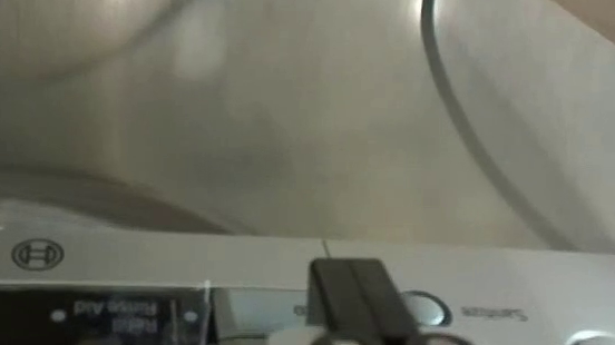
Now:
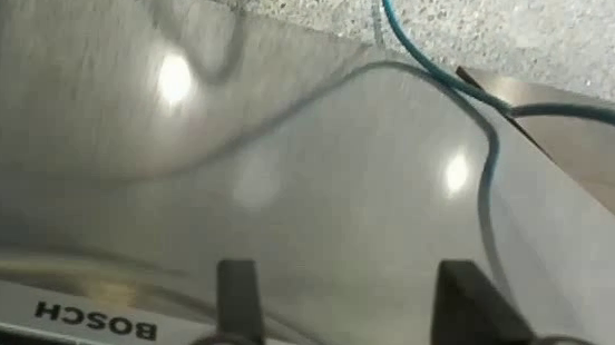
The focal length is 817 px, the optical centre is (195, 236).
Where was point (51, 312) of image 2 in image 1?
out of view
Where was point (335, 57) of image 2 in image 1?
out of view
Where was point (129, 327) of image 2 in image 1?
out of view
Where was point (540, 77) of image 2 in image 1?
out of view
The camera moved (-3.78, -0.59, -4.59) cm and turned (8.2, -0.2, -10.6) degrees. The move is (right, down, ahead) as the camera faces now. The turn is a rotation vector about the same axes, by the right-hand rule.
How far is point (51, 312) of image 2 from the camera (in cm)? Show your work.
Match in image 1: out of view, so can't triangulate
Depth ≈ 22.7 cm
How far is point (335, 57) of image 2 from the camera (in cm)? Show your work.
Match in image 1: out of view, so can't triangulate
Depth ≈ 75.4 cm
